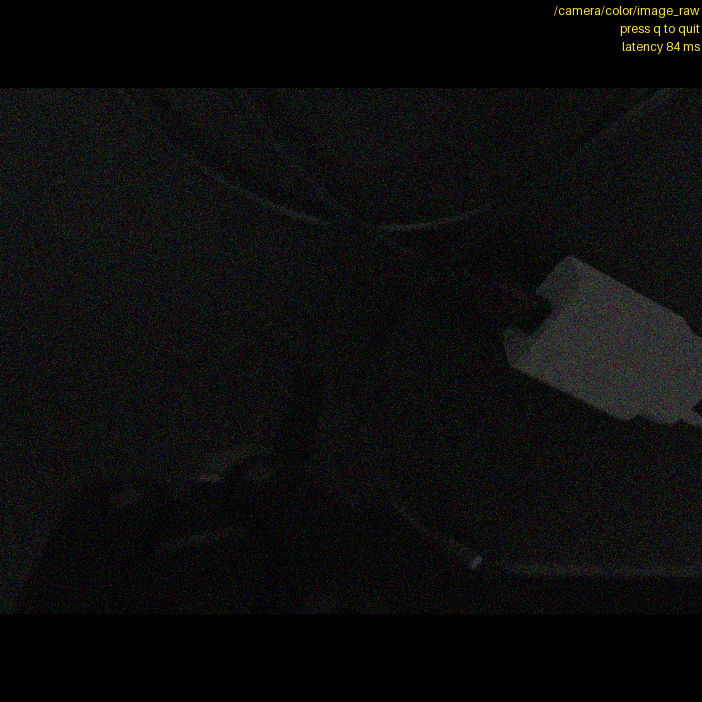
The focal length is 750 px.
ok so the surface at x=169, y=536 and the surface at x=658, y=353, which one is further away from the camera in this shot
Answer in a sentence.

The surface at x=658, y=353 is farther.

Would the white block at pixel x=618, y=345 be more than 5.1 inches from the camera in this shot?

Yes

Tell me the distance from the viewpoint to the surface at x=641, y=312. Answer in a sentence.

That's 9.1 inches.

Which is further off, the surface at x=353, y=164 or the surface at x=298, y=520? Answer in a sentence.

That's the surface at x=353, y=164.

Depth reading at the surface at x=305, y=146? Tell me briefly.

Approximately 8.8 inches.

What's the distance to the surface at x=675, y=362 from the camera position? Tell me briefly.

About 9.4 inches from the camera.

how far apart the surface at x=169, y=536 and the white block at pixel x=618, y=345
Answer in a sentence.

That's roughly 6.7 inches.

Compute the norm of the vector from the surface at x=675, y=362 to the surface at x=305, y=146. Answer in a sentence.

It comes to 5.4 inches.

